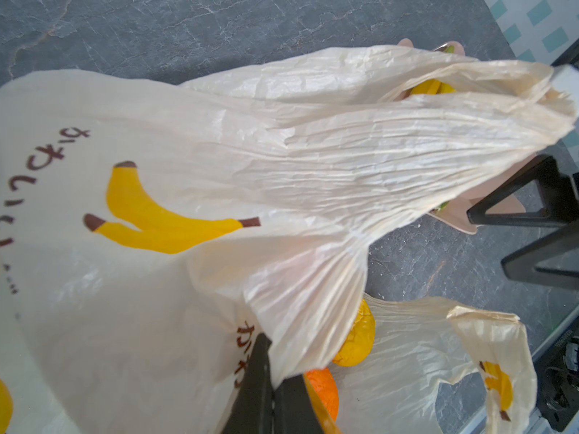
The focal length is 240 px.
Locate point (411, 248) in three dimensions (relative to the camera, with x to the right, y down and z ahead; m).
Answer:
(0.162, 0.039, 0.343)

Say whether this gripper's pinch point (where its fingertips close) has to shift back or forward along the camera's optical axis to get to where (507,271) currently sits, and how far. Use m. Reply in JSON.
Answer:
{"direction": "forward", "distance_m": 0.086}

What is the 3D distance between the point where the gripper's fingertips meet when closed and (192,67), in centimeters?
31.6

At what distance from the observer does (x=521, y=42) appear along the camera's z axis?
0.547 metres

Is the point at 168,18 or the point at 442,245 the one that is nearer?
the point at 168,18

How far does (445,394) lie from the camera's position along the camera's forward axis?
316mm

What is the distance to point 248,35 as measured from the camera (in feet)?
1.067

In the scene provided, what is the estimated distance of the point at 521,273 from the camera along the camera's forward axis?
180mm

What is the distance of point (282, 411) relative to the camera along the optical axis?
0.063m

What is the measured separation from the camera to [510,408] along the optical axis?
178mm

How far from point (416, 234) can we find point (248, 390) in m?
0.339

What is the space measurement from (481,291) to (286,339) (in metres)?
0.392

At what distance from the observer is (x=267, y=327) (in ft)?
0.309

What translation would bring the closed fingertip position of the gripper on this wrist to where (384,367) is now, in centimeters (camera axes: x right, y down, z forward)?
(10.7, 10.1, 17.4)

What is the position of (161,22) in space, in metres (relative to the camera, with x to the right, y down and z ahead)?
(-0.162, -0.229, 0.286)

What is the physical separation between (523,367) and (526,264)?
6.5 centimetres

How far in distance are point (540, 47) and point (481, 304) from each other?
0.528m

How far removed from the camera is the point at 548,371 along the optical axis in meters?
0.371

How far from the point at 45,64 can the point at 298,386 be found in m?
0.367

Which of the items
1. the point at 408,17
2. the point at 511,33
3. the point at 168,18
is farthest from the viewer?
the point at 511,33

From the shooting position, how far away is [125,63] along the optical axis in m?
0.262

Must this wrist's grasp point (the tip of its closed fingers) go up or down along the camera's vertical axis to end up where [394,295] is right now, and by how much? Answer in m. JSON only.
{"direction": "down", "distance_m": 0.044}

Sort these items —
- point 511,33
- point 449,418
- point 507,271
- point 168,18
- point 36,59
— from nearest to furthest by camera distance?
1. point 507,271
2. point 36,59
3. point 168,18
4. point 449,418
5. point 511,33

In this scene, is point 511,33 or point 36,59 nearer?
point 36,59

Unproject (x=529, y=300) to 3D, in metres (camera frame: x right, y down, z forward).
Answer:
(0.356, 0.117, 0.397)

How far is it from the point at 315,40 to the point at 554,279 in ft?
1.211

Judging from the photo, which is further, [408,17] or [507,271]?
[408,17]
